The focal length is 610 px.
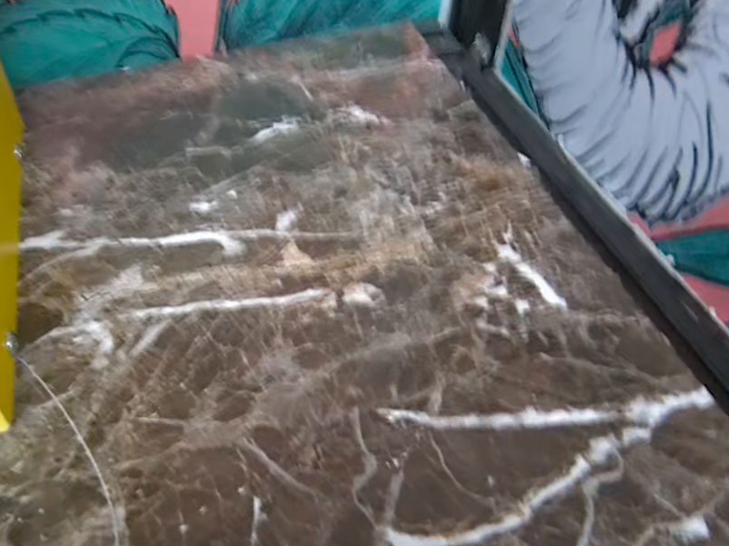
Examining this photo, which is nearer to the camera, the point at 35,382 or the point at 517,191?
the point at 35,382

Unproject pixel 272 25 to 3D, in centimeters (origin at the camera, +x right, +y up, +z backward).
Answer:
(-6.9, 15.9, -44.3)

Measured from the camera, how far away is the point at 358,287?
26.2 cm

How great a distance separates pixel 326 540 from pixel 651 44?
297mm

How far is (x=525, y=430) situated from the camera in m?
0.22

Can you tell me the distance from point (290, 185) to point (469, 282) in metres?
0.10

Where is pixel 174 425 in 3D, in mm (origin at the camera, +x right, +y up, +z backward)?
(-69, -52, -208)

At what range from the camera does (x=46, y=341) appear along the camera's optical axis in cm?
22.8

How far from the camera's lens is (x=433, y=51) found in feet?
1.33

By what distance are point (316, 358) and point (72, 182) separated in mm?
164

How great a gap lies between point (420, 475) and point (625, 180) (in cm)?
24.9

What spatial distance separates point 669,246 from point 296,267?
21.1 cm

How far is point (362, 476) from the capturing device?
0.661 ft

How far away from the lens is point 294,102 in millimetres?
360

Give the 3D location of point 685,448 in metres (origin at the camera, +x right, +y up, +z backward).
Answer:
(0.106, -0.057, -0.221)

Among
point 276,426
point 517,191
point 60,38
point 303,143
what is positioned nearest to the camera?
point 276,426

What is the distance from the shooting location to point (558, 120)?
436 millimetres

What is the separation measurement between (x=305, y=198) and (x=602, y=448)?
164mm

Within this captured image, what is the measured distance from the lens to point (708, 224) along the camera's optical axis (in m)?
0.34

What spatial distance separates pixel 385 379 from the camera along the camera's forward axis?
230mm

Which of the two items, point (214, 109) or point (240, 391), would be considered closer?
point (240, 391)

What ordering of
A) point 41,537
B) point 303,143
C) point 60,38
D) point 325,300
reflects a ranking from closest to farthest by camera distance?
point 41,537 < point 325,300 < point 303,143 < point 60,38

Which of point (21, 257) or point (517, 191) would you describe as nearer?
point (21, 257)
